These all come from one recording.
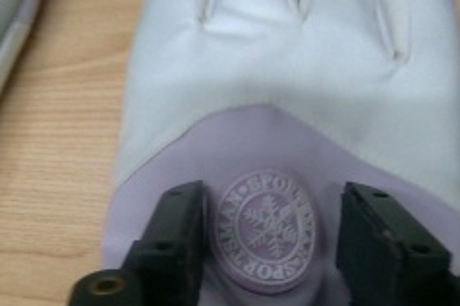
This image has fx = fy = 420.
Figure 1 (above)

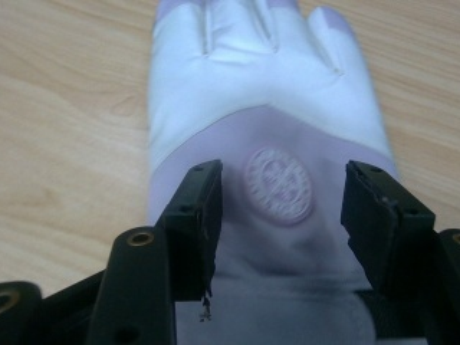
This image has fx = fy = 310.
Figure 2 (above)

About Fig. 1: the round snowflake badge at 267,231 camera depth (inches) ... 4
